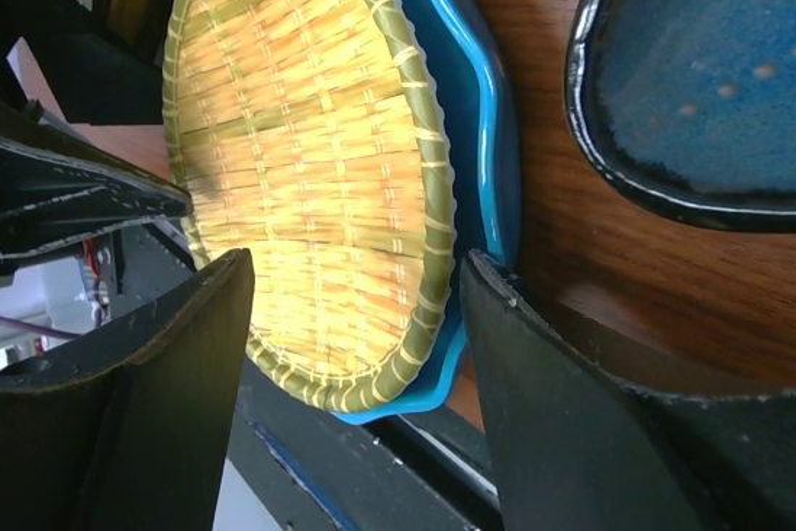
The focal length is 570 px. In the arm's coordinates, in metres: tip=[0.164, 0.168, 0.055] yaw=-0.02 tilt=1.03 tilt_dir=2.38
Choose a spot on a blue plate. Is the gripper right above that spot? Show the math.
Blue plate: pixel (453, 34)
Spot straight below the gripper: (409, 243)
Error right in the image ≈ 0.013 m
Error up in the image ≈ 0.057 m
Image right, in the arm's axes = (cos(yaw), sin(yaw)) = (cos(-0.02), sin(-0.02)) = (1.000, -0.020)
Image up, in the arm's axes = (-sin(yaw), cos(yaw)) = (0.020, 1.000)
Move = error right × image right + error up × image up = 0.013 × (1.000, -0.020) + 0.057 × (0.020, 1.000) = (0.014, 0.057) m
New position = tip + move = (0.164, 0.168) + (0.014, 0.057) = (0.178, 0.225) m
Length of the move = √(0.014² + 0.057²) = 0.059 m
Lined up (within 0.02 m)? 0.059 ≥ 0.02, so no
